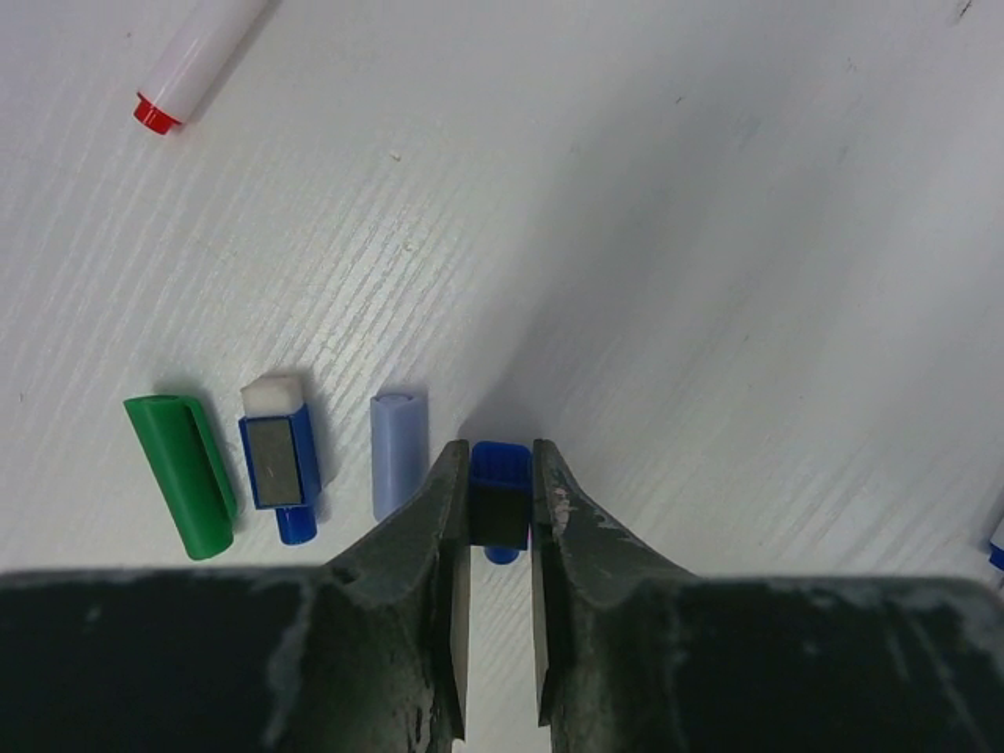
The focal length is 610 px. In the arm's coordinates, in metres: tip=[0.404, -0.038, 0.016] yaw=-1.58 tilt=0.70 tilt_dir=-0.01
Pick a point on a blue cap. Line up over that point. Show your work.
Blue cap: pixel (502, 465)
Spot straight below the gripper: (501, 454)
Gap right in the image ≈ 0.001 m
Gap up in the image ≈ 0.002 m
Image right, in the arm's axes = (cos(yaw), sin(yaw)) = (cos(-1.58), sin(-1.58)) = (-0.009, -1.000)
Image up, in the arm's axes = (-sin(yaw), cos(yaw)) = (1.000, -0.009)
Move = gap right × image right + gap up × image up = 0.001 × (-0.009, -1.000) + 0.002 × (1.000, -0.009) = (0.002, -0.001) m
New position = tip + move = (0.404, -0.038) + (0.002, -0.001) = (0.406, -0.039) m
Distance to move = √(0.002² + (-0.001)²) = 0.002 m
Lined up before moving (within 0.02 m)? 0.002 < 0.02, so yes
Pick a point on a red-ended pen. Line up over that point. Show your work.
Red-ended pen: pixel (196, 63)
Spot straight below the gripper: (501, 454)
Gap right in the image ≈ -0.062 m
Gap up in the image ≈ 0.087 m
Image right, in the arm's axes = (cos(yaw), sin(yaw)) = (cos(-1.58), sin(-1.58)) = (-0.009, -1.000)
Image up, in the arm's axes = (-sin(yaw), cos(yaw)) = (1.000, -0.009)
Move = gap right × image right + gap up × image up = -0.062 × (-0.009, -1.000) + 0.087 × (1.000, -0.009) = (0.088, 0.061) m
New position = tip + move = (0.404, -0.038) + (0.088, 0.061) = (0.492, 0.023) m
Distance to move = √(0.088² + 0.061²) = 0.107 m
Lined up before moving (within 0.02 m)? 0.107 ≥ 0.02, so no
